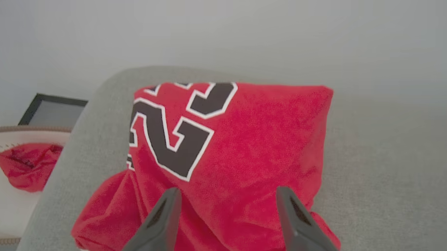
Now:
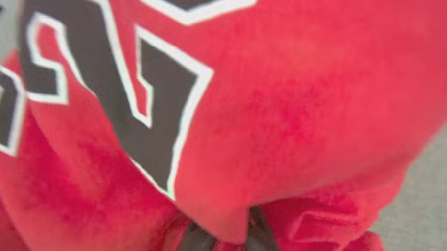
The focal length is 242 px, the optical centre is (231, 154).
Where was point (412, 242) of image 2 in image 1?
[348, 198]
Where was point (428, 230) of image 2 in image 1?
[357, 189]
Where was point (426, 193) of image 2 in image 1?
[352, 168]
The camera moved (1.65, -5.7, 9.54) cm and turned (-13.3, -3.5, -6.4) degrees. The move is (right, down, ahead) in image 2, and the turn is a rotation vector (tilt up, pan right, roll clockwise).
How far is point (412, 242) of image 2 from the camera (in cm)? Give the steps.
Same point in image 1: (348, 198)
Lens distortion: small
Without the rotation = (348, 198) rotated by (13.3, 3.5, 6.4) degrees = (361, 156)
Shift in y = 156 − 242 = -86 px
Pixels from centre = 156 − 154 = 2 px
Depth = (focal length × move down − pixels from centre × move ahead) / shift = (242 × (-5.7) − 2 × 9.54) / (-86) = (-1379.4 − 19.08) / (-86) = -1398.48 / (-86) = 16.3 cm
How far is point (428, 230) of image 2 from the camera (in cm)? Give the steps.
Same point in image 1: (357, 189)
Lens distortion: too large to triangulate
Estimated depth ≈ 15.9 cm
